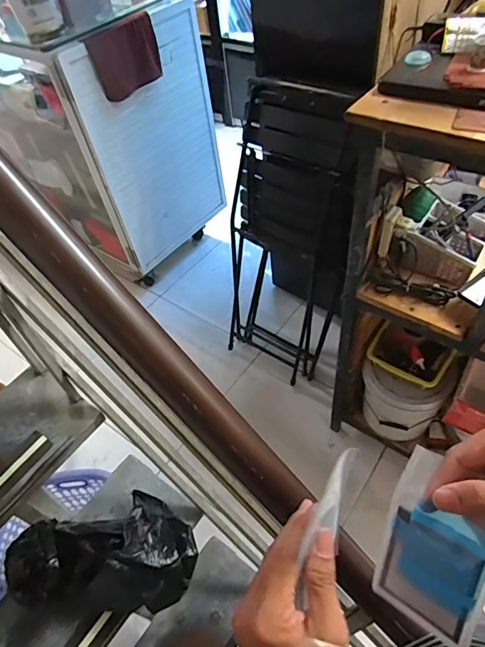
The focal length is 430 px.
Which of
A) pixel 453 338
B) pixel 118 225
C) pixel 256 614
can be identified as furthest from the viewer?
pixel 118 225

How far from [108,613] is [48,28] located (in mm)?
1411

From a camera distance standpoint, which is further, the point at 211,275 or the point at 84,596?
the point at 211,275

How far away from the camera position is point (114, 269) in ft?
6.337

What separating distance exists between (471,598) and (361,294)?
0.726 metres

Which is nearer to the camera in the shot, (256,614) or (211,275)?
(256,614)

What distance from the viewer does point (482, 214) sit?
0.945m

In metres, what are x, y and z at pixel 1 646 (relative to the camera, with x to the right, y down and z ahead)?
(-0.396, 0.530, 0.714)

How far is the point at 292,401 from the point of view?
5.309ft

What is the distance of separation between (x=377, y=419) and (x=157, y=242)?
1.122 metres

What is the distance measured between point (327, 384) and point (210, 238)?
1.031m

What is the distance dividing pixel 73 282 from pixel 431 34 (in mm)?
792

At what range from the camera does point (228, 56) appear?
7.967 ft

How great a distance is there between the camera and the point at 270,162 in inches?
49.86

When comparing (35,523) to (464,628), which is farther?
(35,523)

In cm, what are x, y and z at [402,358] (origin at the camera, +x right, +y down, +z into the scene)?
(43.0, 9.4, 115.5)

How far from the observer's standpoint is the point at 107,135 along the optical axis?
4.663 ft

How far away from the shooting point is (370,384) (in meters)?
1.189

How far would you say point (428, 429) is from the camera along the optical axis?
1.275 metres

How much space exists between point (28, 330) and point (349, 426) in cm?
113.8

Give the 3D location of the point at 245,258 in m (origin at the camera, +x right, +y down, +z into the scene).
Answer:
(0.012, -0.234, 1.553)

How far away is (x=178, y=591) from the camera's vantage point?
2.315 ft

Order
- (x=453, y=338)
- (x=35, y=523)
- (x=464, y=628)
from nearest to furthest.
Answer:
(x=464, y=628) → (x=35, y=523) → (x=453, y=338)
